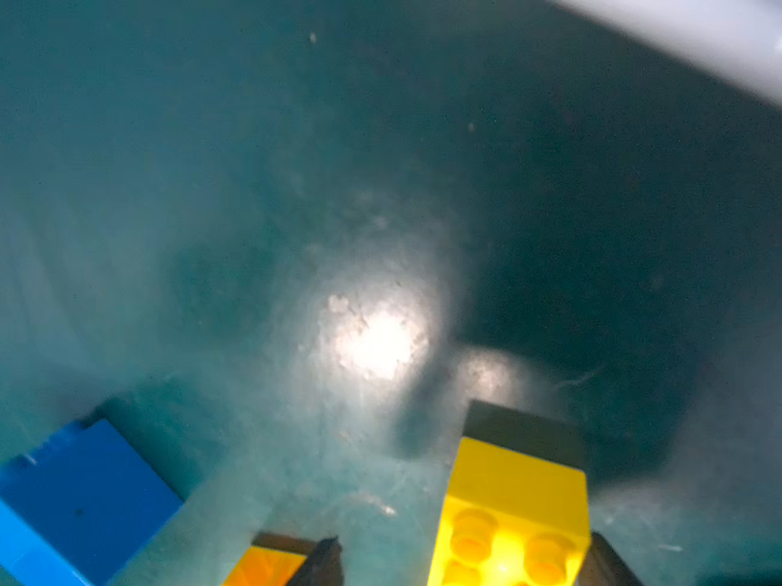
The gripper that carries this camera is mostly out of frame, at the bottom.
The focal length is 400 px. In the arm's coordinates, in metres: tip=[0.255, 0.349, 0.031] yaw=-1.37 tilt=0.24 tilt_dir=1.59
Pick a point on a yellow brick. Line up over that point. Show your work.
Yellow brick: pixel (509, 557)
Spot straight below the gripper: (449, 574)
Gap right in the picture: about 0.013 m
Gap up in the picture: about 0.011 m
Picture right, in the arm's axes = (cos(yaw), sin(yaw)) = (cos(-1.37), sin(-1.37)) = (0.199, -0.980)
Picture up, in the arm's axes = (-sin(yaw), cos(yaw)) = (0.980, 0.199)
Move = gap right * picture right + gap up * picture up = 0.013 * (0.199, -0.980) + 0.011 * (0.980, 0.199) = (0.013, -0.011) m
Goal = tip + move = (0.255, 0.349) + (0.013, -0.011) = (0.268, 0.338) m
Length of the move = sqrt(0.013^2 + (-0.011)^2) = 0.017 m
Already lined up (within 0.02 m)? 0.017 < 0.02, so yes
